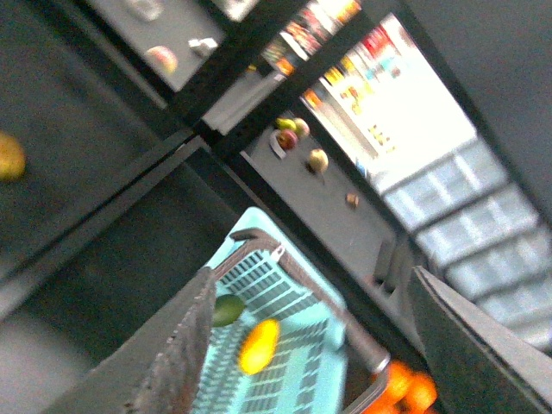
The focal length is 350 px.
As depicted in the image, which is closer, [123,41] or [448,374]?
[448,374]

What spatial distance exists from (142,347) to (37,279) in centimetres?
45.5

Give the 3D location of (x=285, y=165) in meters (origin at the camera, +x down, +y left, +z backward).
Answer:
(-0.170, -0.037, -1.257)

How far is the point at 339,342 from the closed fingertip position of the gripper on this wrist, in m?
0.540

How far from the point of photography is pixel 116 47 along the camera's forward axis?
818mm

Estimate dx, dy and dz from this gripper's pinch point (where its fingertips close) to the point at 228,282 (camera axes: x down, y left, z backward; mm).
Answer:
(125, 106, -601)

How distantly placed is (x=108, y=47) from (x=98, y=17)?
10.4cm

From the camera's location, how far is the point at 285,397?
1.835 feet

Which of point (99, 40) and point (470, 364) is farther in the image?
point (99, 40)

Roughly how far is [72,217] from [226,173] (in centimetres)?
40.7

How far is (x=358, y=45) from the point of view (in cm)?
68.9

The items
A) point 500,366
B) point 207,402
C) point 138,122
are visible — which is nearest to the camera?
point 500,366

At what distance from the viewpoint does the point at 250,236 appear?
454 millimetres

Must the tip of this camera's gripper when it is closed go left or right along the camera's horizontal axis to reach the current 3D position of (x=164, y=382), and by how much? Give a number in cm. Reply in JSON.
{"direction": "left", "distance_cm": 3.2}

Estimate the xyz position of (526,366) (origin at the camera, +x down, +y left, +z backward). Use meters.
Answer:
(0.029, -0.047, -0.064)

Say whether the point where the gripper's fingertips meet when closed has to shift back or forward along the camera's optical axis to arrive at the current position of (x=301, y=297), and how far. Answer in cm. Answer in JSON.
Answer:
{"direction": "forward", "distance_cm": 57.9}

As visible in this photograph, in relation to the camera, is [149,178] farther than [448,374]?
Yes

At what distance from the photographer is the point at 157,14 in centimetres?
110.2

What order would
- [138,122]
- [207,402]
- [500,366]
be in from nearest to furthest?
[500,366] < [207,402] < [138,122]

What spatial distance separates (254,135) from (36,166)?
1.458 ft

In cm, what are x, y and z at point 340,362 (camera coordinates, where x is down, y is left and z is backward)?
(24.3, -10.4, -55.2)

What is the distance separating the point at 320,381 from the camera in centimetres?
54.3

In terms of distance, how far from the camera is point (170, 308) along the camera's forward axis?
7.8 centimetres

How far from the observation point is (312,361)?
1.935 feet

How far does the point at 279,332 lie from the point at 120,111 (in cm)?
60.6

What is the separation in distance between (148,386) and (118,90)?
85.9cm

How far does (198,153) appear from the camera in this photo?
839mm
